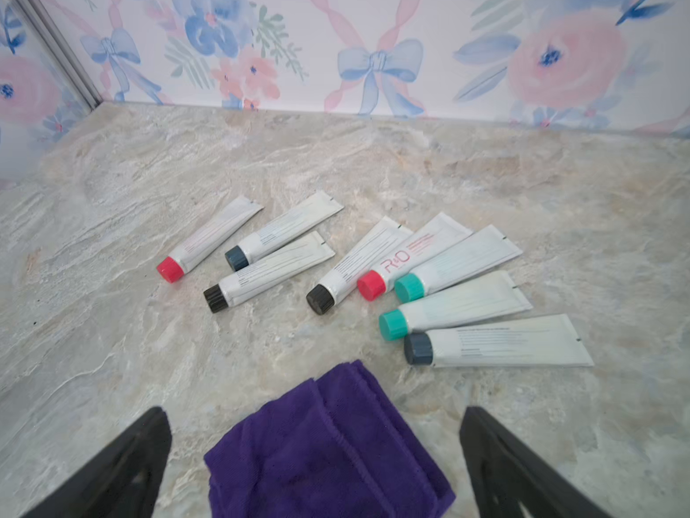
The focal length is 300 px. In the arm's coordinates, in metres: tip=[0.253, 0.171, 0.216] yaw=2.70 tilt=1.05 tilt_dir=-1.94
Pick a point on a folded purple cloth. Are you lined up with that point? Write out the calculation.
Folded purple cloth: pixel (327, 446)
Spot straight below the gripper: (349, 447)
Offset right in the image ≈ -0.019 m
Offset up in the image ≈ 0.001 m
Image right, in the arm's axes = (cos(yaw), sin(yaw)) = (cos(2.70), sin(2.70)) = (-0.904, 0.427)
Image up, in the arm's axes = (-sin(yaw), cos(yaw)) = (-0.427, -0.904)
Move = offset right × image right + offset up × image up = -0.019 × (-0.904, 0.427) + 0.001 × (-0.427, -0.904) = (0.017, -0.009) m
Goal = tip + move = (0.253, 0.171) + (0.017, -0.009) = (0.270, 0.162) m
Length of the move = √(0.017² + (-0.009)²) = 0.019 m
Lined up (within 0.02 m)? 0.019 < 0.02, so yes
